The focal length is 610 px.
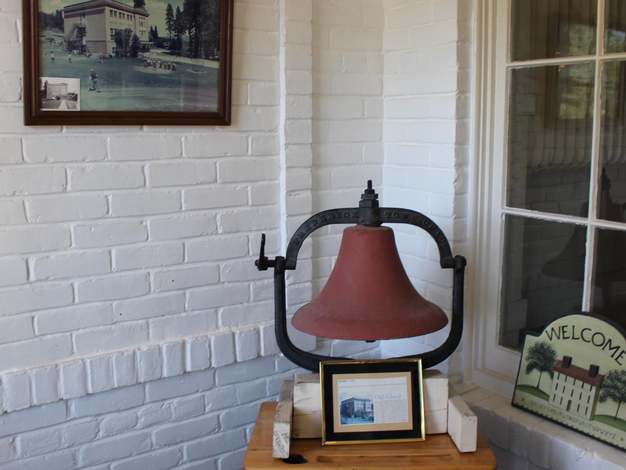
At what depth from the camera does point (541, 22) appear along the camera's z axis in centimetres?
195

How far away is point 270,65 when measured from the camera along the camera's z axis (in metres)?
2.12

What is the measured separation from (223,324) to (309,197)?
55 cm

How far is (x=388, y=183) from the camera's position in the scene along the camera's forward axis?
237cm

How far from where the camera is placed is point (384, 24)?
2316 millimetres

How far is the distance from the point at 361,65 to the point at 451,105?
0.42m

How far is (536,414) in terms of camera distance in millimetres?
1919

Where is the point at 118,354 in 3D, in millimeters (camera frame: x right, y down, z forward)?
(-621, 383, 1970)

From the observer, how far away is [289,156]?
2.16 m

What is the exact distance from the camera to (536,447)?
6.04 feet

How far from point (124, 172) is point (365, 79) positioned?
3.17 ft

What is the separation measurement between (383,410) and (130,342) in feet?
2.83

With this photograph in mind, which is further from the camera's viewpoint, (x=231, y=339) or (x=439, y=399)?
(x=231, y=339)

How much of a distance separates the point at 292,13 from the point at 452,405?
54.8 inches

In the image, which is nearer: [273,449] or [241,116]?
[273,449]

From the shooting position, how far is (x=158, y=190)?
1984 mm

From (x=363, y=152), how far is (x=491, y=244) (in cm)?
60

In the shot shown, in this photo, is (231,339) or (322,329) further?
(231,339)

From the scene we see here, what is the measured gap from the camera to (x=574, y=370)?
1815 mm

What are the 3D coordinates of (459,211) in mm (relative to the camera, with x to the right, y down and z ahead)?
(514, -83, 2119)

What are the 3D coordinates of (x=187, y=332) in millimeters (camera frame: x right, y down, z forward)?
(-428, 332, 2098)
